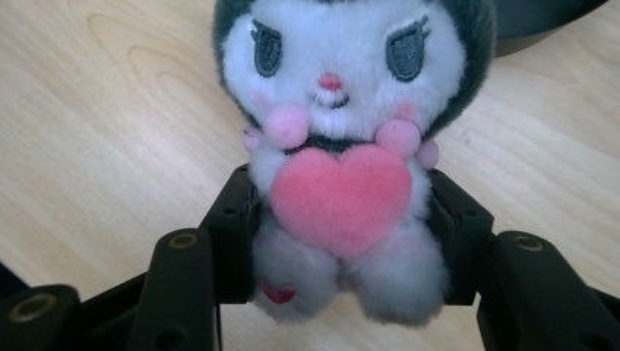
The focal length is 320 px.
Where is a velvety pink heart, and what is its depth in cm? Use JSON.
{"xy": [338, 196], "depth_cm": 6.6}
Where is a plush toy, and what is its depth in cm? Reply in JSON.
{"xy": [354, 75], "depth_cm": 6.5}
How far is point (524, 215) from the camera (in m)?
0.168
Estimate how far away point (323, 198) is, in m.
0.066
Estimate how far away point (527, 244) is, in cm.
6.8
